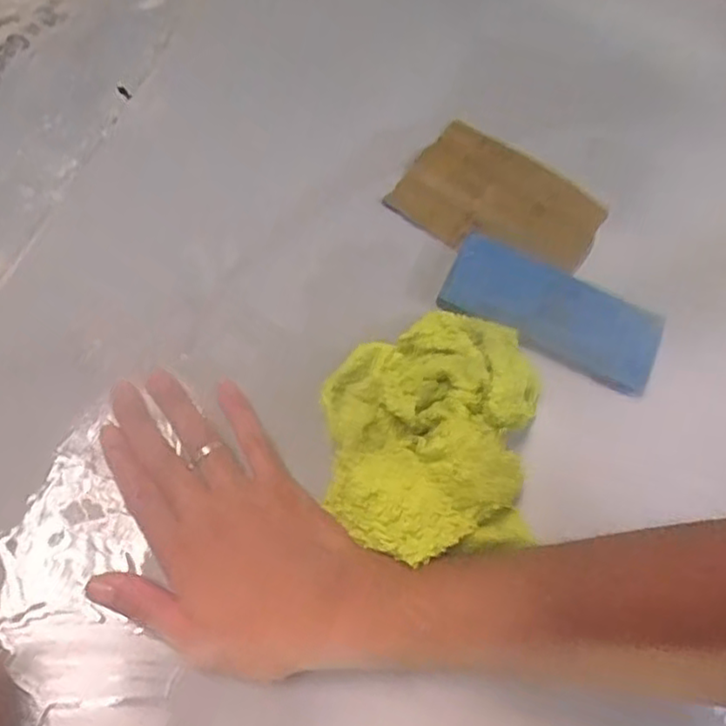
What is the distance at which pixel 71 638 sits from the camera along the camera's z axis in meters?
0.356

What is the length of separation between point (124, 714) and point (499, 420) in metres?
0.243

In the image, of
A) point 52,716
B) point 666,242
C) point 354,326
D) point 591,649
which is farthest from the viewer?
point 666,242

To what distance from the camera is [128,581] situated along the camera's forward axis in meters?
0.356

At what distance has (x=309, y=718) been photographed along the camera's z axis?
35.6 cm

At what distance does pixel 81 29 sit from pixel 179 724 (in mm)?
481

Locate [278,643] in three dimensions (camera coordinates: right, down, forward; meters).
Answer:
(-0.040, 0.135, 0.332)

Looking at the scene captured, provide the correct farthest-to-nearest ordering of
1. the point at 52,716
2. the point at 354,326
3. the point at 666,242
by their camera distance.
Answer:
the point at 666,242 > the point at 354,326 > the point at 52,716

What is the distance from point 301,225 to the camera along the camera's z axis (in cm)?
48.0

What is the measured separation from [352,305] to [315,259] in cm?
4.5

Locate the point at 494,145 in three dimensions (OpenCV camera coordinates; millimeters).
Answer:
(98, -161, 512)

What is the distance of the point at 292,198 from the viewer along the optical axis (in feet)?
1.584

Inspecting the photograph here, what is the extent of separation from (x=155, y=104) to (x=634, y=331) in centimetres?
37.0

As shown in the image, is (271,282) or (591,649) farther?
(271,282)

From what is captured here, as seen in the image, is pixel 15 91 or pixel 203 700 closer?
pixel 203 700

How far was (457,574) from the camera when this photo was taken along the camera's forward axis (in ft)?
1.070

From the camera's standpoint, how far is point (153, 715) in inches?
13.66

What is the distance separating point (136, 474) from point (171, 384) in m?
0.057

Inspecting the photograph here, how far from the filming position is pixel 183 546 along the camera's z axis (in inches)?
13.83

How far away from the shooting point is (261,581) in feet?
1.122

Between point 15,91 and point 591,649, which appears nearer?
point 591,649

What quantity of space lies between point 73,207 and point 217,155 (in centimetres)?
10.3

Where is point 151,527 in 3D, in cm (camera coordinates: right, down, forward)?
(-11.0, 8.6, 36.1)
